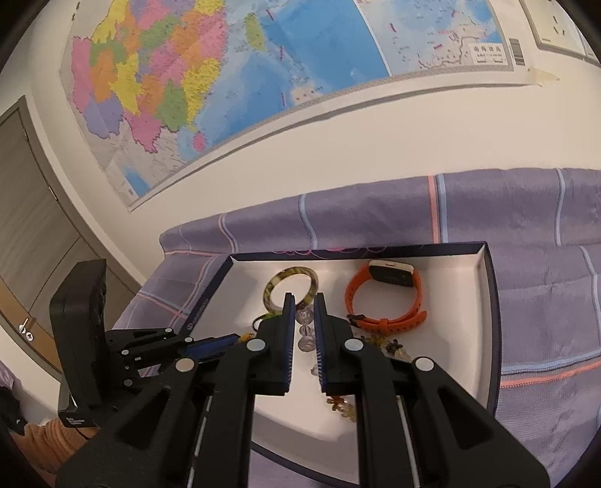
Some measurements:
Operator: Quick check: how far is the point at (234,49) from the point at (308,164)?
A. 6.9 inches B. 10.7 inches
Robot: A
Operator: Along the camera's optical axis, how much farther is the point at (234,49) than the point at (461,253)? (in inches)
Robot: 1.0 inches
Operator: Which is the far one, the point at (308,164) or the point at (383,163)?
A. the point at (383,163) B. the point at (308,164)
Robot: B
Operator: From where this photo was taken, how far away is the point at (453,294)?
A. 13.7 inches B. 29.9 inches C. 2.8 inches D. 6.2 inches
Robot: D
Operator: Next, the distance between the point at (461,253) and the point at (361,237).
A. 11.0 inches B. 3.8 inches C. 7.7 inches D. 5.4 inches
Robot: D
